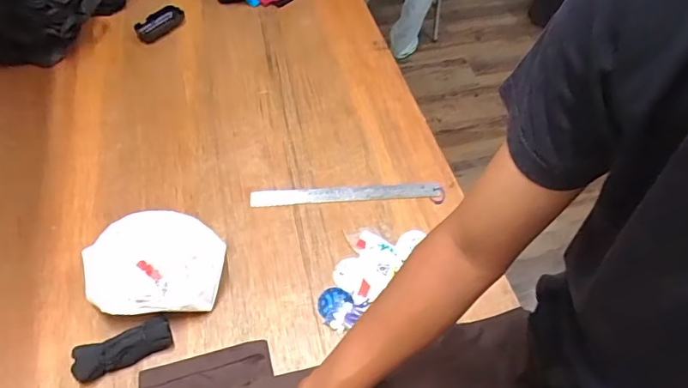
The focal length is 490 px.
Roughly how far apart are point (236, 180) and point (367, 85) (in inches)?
13.98

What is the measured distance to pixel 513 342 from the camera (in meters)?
0.704

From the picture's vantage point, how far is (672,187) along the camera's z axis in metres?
0.290

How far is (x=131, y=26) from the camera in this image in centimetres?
104.4

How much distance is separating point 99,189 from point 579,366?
753mm

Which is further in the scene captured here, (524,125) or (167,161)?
(167,161)

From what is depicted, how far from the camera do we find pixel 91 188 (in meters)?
0.822

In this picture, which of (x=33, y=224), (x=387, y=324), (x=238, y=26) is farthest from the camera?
(x=238, y=26)

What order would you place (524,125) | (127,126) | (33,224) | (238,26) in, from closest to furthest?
(524,125)
(33,224)
(127,126)
(238,26)

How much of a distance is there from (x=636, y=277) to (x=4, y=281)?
827 mm

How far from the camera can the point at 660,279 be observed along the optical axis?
33.1 cm

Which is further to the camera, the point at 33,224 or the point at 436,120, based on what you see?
the point at 436,120

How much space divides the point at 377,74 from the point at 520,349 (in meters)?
0.618

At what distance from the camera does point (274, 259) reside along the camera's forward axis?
0.771 metres

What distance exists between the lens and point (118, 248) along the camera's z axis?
722mm

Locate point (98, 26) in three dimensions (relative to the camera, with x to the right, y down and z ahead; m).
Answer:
(-0.535, -0.365, 1.061)

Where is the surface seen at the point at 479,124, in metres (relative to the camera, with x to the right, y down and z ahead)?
(0.582, -0.298, 2.100)

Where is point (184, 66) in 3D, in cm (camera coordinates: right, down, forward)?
(-33.6, -26.7, 102.3)

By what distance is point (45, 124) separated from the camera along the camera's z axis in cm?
91.3

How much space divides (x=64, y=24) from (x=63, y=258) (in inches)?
19.32

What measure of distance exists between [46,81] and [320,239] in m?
0.649

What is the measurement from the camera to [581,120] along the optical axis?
31.7 cm

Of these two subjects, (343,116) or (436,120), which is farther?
(436,120)
